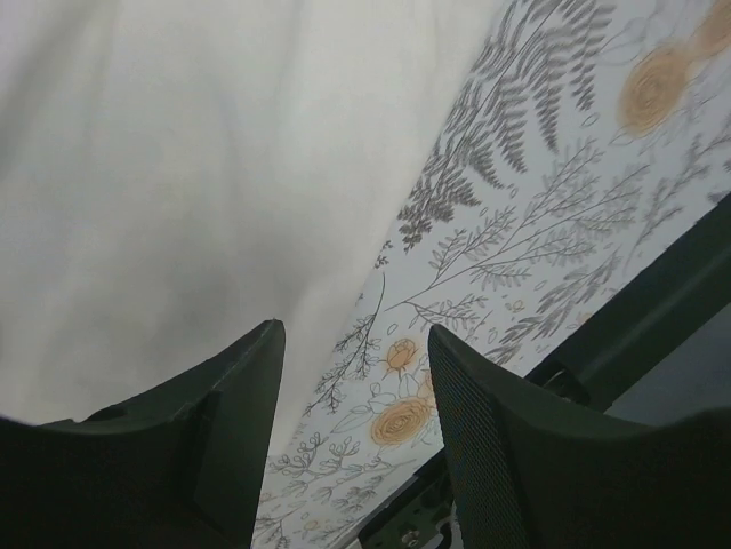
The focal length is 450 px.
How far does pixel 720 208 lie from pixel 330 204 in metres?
0.261

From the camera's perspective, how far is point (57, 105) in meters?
0.125

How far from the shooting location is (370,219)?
0.185 m

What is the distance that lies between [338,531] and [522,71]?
30.1cm

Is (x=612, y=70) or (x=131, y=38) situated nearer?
(x=131, y=38)

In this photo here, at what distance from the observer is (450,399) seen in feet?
0.367

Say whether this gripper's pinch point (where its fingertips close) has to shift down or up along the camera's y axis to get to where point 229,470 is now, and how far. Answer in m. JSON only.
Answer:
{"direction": "down", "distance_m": 0.022}

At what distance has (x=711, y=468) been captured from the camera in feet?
0.114

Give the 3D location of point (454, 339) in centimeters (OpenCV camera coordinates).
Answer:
(2.7, 1.6, 12.2)

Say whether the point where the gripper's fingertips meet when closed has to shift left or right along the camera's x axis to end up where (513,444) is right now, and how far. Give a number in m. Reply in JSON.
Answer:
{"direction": "right", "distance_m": 0.025}

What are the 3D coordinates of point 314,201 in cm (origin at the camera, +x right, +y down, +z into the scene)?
(-1.6, -2.9, 17.2)

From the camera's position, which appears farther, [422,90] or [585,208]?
[585,208]

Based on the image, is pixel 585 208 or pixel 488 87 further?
pixel 585 208

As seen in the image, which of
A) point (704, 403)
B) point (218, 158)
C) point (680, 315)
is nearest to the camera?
point (218, 158)

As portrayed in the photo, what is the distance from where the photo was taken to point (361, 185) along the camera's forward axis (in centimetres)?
17.5

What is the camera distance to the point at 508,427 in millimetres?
70

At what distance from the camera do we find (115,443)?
4.9 centimetres

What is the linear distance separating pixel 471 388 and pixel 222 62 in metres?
0.117

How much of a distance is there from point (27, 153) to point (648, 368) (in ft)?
1.384

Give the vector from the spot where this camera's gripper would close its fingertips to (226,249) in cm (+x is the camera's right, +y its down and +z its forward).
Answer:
(-4.7, -2.9, 1.9)

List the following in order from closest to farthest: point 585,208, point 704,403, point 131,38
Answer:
point 131,38, point 585,208, point 704,403

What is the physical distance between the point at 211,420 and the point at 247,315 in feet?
0.356

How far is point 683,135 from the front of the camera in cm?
23.0

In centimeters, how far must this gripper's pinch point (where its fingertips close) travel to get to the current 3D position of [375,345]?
7.8

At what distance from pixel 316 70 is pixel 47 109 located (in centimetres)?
8.0

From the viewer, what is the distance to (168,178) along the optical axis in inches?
5.79

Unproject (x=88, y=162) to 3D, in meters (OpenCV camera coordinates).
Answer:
(-0.082, -0.035, 0.135)
